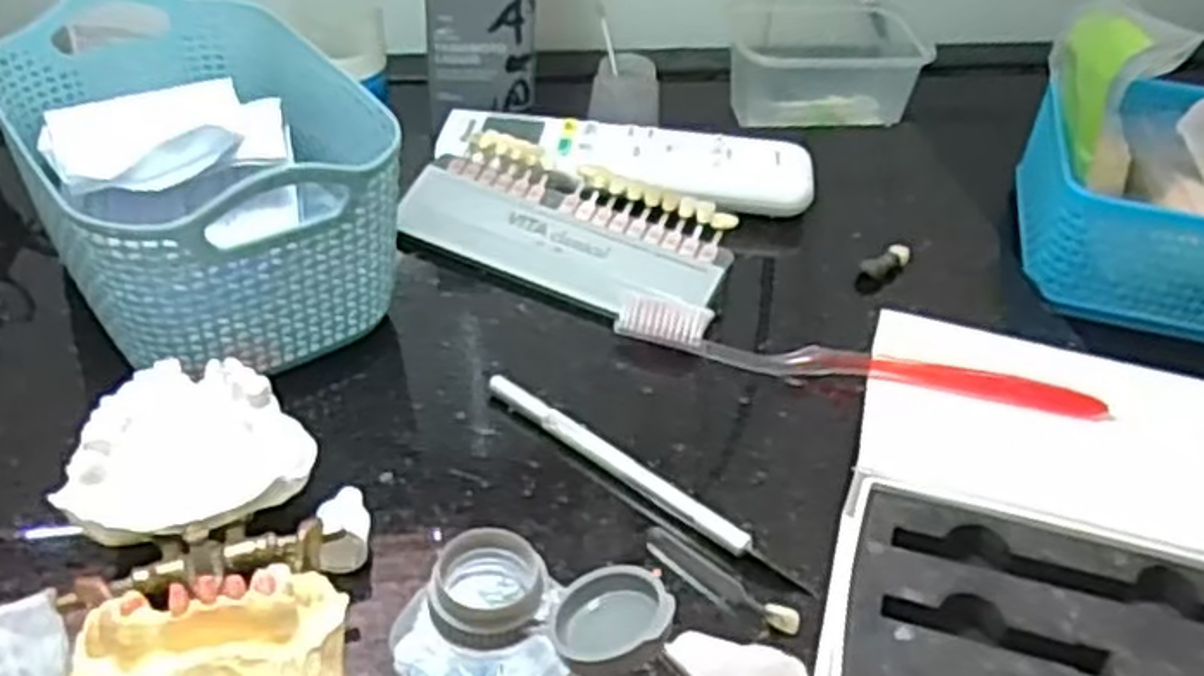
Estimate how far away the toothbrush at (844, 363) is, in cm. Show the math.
Edges: (618, 312), (1109, 419)
Physical size parallel to the image plane ≈ 19.8 cm
Size in the image = √((1109 - 618)² + (419 - 312)²) = 503 px
Focal length ≈ 1070 px
Depth = focal length · physical size / size in the image = 1070 · 19.8 / 503 = 42.1 cm
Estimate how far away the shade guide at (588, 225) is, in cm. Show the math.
Edges: (416, 178), (722, 282)
Physical size parallel to the image plane ≈ 14.2 cm
Size in the image = √((722 - 416)² + (282 - 178)²) = 323 px
Depth = focal length · physical size / size in the image = 1070 · 14.2 / 323 = 47.0 cm
